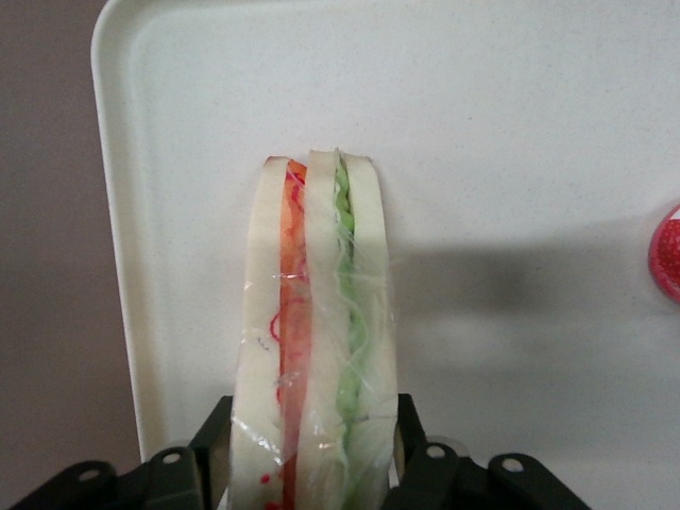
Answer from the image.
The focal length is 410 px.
What's the depth to the sandwich near (320, 340)? Reply in plain English. Close to 4.7 inches.
Less than 5 inches from the camera: is that where the tray near (510, 128) is? no
Determine whether point (370, 247) is positioned at a distance of less than 2.6 inches from the camera. no
